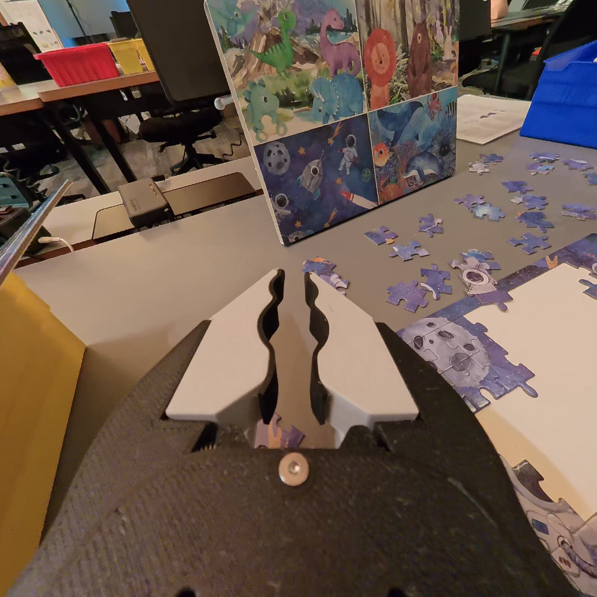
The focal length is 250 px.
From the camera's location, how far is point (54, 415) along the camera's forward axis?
179mm

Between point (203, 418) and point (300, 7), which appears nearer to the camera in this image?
point (203, 418)

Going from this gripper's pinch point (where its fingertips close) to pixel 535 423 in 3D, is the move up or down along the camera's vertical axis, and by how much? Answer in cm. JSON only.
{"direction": "down", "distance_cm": 9.6}

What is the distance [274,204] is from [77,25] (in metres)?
5.290

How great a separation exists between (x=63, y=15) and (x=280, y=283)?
545.6cm

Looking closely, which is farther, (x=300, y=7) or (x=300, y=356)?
(x=300, y=7)

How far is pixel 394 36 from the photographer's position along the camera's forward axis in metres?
0.282

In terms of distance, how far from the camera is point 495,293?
9.25 inches

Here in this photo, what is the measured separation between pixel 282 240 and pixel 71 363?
0.233 meters

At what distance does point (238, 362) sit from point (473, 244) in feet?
1.012

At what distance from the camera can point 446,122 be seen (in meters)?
0.350

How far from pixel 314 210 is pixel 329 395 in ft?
0.906

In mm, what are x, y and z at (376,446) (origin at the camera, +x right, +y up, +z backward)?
(19, -36, -61)

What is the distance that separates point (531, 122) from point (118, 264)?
0.705 m

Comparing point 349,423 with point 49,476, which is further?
point 49,476

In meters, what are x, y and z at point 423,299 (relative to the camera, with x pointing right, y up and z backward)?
(0.120, -0.001, -0.239)

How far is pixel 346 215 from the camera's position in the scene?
13.08 inches

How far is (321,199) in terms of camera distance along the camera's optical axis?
310mm

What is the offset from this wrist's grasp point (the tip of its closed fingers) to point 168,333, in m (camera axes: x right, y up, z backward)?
(-0.125, -0.048, -0.089)

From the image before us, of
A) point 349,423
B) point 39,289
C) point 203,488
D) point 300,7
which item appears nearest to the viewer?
point 203,488

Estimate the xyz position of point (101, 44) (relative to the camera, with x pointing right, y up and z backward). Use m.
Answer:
(-0.845, 1.089, -1.075)

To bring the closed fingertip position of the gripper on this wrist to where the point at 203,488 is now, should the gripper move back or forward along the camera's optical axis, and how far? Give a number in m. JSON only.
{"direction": "back", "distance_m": 0.105}

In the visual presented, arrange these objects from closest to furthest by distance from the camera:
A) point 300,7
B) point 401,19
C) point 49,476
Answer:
1. point 49,476
2. point 300,7
3. point 401,19

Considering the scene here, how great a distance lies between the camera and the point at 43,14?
273.0cm

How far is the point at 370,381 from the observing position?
7.3cm

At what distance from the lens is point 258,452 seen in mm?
53

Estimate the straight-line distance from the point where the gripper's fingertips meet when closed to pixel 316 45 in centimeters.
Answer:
26.2
